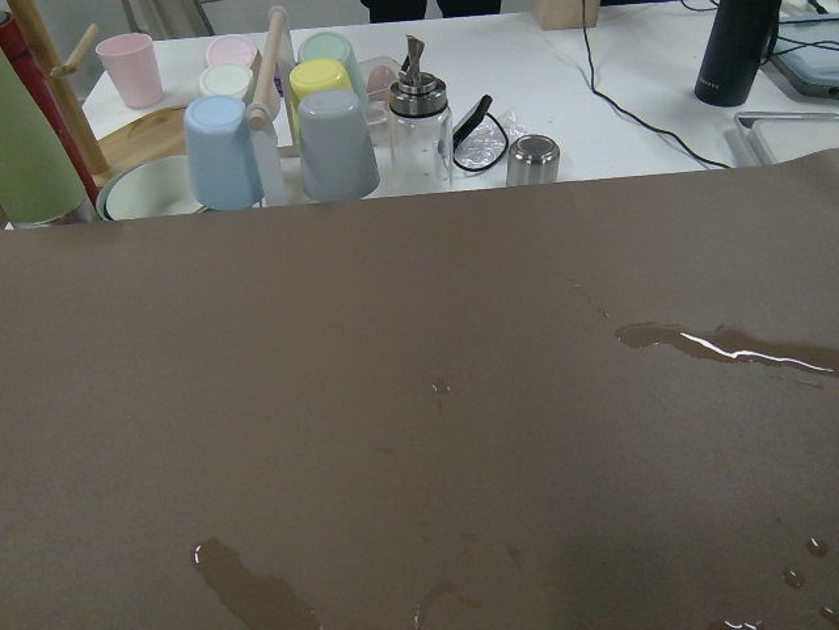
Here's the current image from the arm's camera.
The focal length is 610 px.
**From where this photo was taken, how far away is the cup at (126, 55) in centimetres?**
83.1

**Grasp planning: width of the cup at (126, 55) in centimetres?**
6.6

